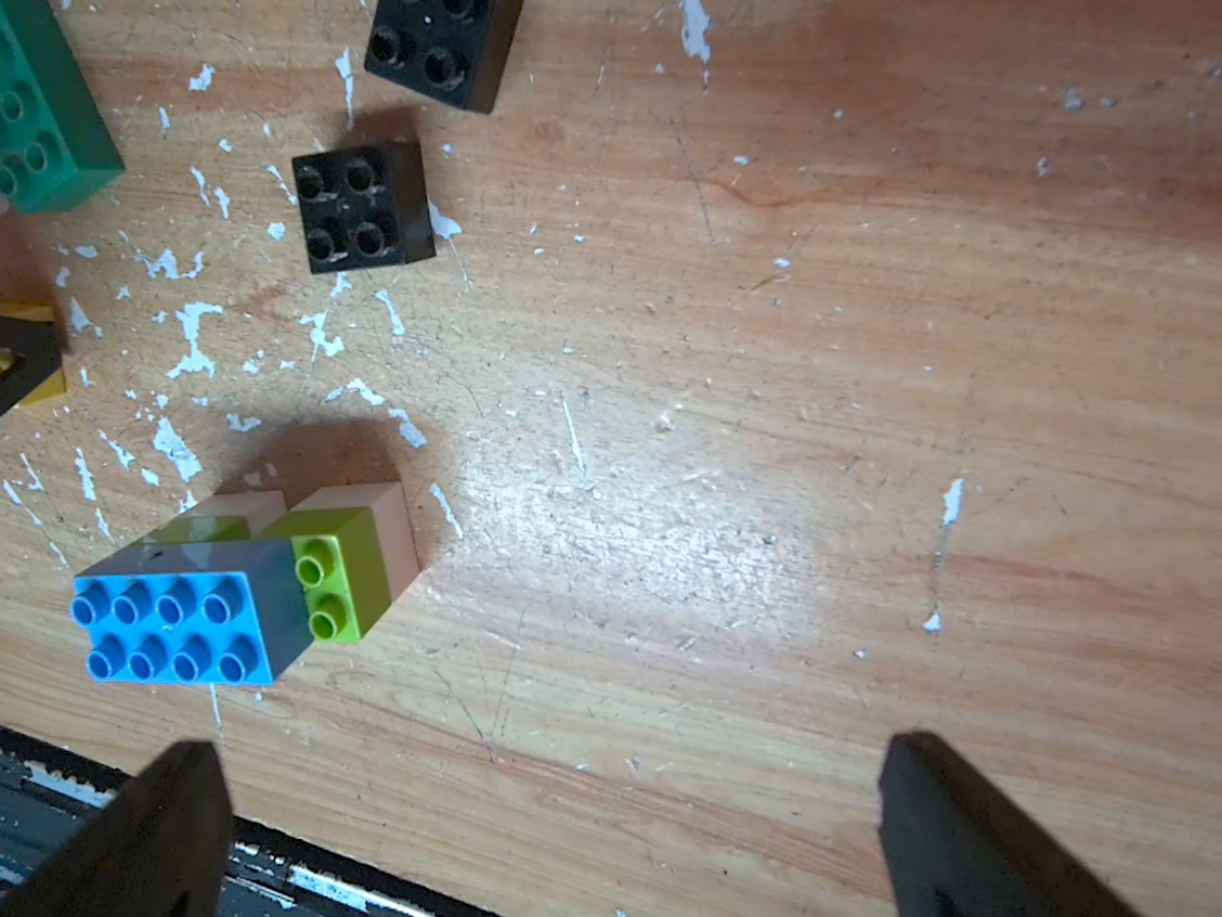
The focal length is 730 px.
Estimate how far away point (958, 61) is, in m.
0.173
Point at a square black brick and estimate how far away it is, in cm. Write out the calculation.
Position in the image: (447, 9)
Opposite edges: (376, 7), (508, 48)
Size in pixels = sqrt((508 - 376)**2 + (48 - 7)**2) = 138 px
Actual size ~ 3.6 cm
Distance from the camera = focal length * actual size / size in pixels = 730 * 3.6 / 138 = 19.0 cm
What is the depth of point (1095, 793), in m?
0.199
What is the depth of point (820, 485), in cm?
20.3
